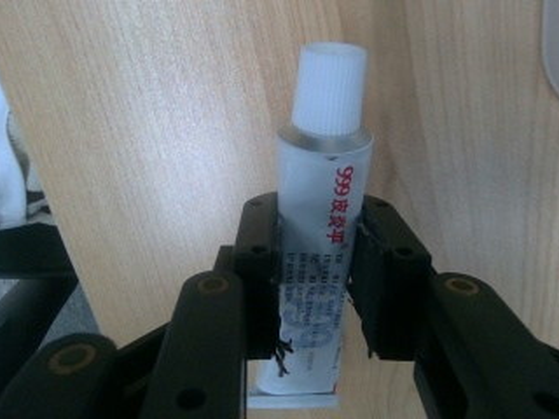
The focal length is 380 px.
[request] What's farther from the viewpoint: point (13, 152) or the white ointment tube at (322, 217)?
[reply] point (13, 152)
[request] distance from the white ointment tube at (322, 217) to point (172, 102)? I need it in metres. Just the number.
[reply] 0.072
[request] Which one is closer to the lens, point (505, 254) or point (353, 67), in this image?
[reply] point (353, 67)
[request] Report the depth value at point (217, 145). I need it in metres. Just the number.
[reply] 0.133
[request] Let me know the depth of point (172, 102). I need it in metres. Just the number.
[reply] 0.128
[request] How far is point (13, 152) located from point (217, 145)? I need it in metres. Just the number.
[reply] 0.130
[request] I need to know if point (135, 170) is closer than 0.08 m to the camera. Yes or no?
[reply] No.
